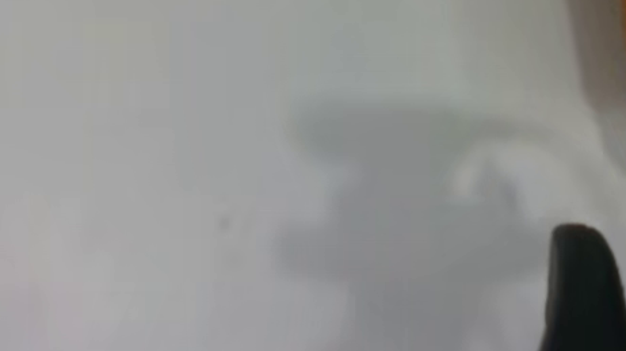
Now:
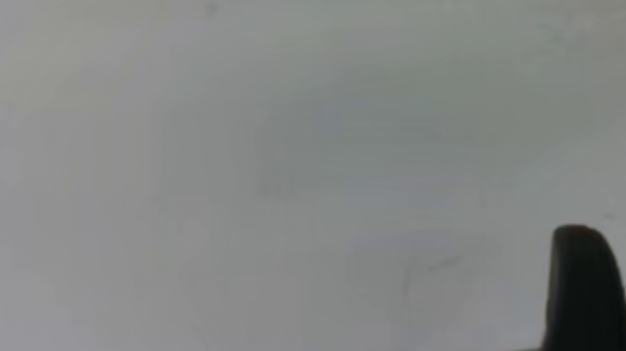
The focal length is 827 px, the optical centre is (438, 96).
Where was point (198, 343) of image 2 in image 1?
out of view
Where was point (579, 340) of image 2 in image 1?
on the gripper
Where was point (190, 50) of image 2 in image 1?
[221, 315]
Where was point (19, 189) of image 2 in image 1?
out of view
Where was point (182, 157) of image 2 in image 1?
out of view
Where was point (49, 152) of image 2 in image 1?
out of view
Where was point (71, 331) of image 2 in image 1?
out of view
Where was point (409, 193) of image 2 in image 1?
out of view
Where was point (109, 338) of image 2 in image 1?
out of view
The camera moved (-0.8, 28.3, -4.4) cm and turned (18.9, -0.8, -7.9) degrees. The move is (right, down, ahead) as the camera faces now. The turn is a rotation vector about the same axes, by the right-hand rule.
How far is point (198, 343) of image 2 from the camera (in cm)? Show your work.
In image 1: out of view, so can't triangulate
Estimated depth ≈ 40.2 cm
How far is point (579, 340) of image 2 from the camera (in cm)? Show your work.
In image 1: it moves with the camera, so can't triangulate
Estimated depth ≈ 10.1 cm
